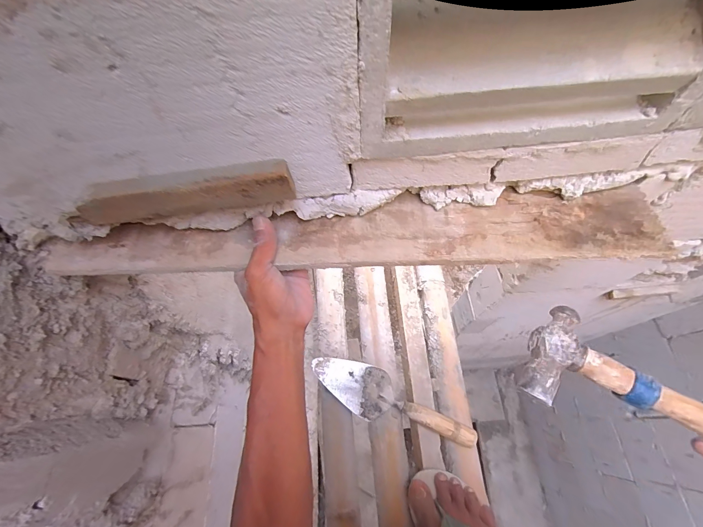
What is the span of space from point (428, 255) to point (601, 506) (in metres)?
1.740

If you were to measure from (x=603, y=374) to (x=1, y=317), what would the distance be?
632 millimetres

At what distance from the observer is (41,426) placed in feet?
1.233

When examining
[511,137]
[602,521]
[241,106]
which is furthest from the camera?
[602,521]

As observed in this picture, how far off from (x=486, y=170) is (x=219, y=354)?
773mm

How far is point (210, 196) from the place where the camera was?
30.5cm

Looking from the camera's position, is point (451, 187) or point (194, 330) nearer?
point (451, 187)

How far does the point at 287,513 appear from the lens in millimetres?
293

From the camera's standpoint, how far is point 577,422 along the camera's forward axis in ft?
4.751

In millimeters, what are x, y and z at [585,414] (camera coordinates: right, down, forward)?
(1055, 679, 1389)

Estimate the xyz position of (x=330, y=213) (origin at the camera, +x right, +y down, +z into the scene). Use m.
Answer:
(-0.025, -0.060, 0.367)

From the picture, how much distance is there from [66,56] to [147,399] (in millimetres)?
539

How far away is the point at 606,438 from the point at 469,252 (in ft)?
4.921

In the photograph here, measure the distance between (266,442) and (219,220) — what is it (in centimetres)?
24.3

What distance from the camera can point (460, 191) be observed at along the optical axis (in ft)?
1.186

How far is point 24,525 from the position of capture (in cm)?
33.8

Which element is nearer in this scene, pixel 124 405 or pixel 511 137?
pixel 511 137

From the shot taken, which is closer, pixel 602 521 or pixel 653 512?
pixel 653 512

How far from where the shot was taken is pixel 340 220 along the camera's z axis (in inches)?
14.86

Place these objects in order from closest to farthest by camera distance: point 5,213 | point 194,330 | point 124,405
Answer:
point 5,213 < point 124,405 < point 194,330

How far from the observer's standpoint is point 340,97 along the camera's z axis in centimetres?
24.4

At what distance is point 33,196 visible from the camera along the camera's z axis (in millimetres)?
325

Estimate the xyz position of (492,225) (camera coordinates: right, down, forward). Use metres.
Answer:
(0.167, -0.046, 0.366)
